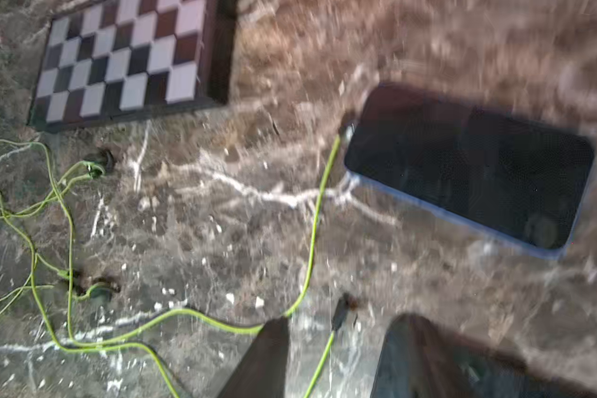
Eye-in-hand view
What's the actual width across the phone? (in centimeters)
Around 7.0 centimeters, I'd say.

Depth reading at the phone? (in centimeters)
19.6 centimeters from the camera.

